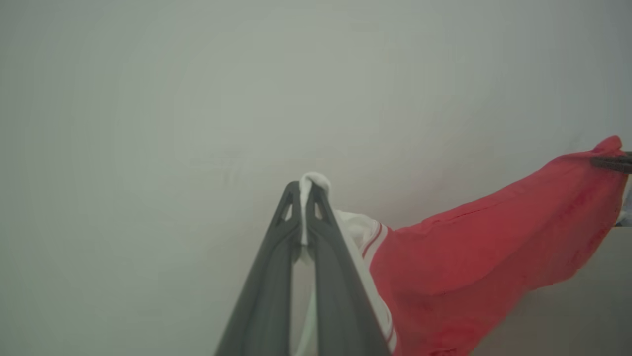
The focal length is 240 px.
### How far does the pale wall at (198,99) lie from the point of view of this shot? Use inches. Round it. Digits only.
11

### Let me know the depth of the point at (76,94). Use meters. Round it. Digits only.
0.24

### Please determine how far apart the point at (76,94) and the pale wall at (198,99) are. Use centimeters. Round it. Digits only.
12

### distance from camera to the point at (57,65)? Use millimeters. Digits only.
230

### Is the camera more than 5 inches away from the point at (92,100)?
yes

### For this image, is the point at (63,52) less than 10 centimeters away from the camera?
no

